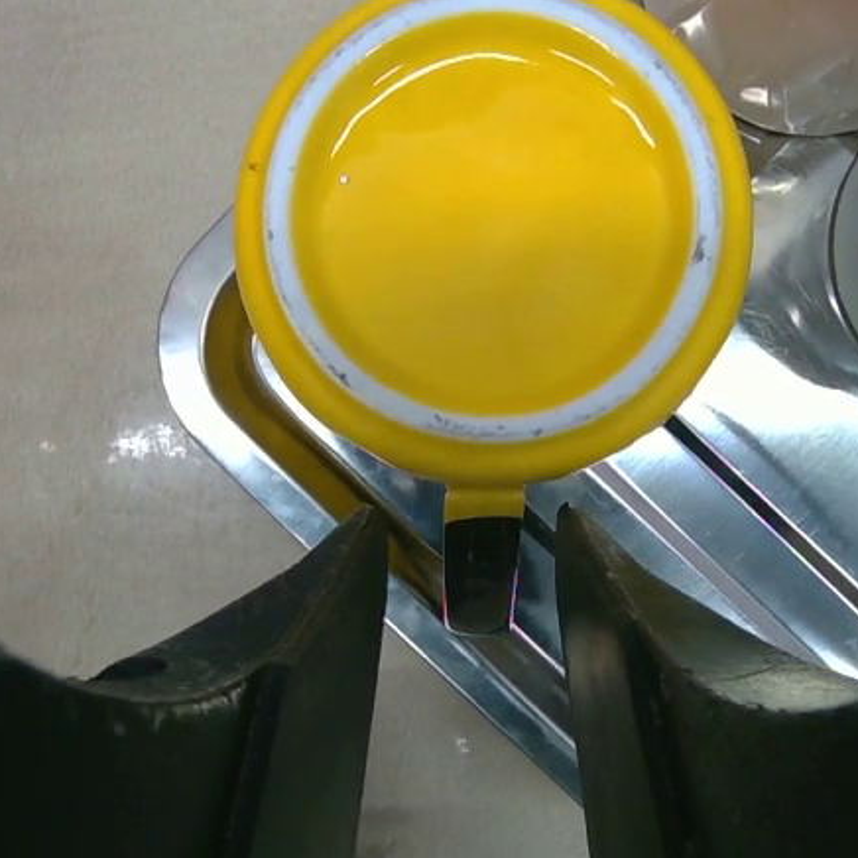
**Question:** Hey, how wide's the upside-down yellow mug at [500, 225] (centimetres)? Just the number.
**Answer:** 7.8

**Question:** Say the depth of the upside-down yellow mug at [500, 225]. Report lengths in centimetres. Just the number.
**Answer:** 11.6

